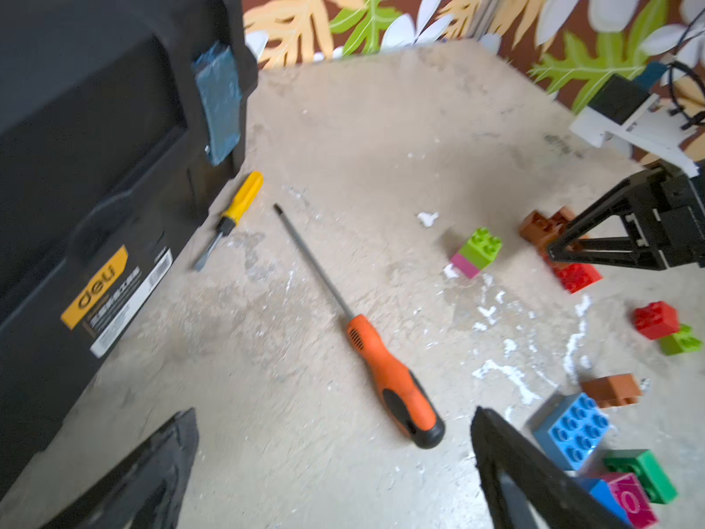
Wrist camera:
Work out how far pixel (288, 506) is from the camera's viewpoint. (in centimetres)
I'd say 20.5 cm.
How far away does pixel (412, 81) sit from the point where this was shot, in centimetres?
About 55.6 cm from the camera.
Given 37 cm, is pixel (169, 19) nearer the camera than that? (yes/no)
yes
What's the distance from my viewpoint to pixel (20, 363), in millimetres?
About 134 mm.
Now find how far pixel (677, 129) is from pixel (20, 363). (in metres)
roughly 0.430 m
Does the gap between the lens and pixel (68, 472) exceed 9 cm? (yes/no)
yes
